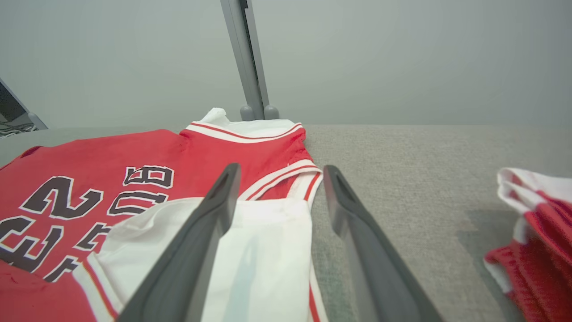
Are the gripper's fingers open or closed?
Open

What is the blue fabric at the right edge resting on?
The fabric at the right edge is red and white, not blue, and it rests on a grey surface.

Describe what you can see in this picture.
A red and white sports jersey with black lettering and numbers outlined in white lies on a grey surface. Two dark gripper fingers reach in from the bottom, and more red and white fabric sits at the right edge. Behind the surface is a plain pale wall with grey metal uprights in front of it.

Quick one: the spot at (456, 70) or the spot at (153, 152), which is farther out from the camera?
the spot at (456, 70)

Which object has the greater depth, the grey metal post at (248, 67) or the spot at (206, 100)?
the spot at (206, 100)

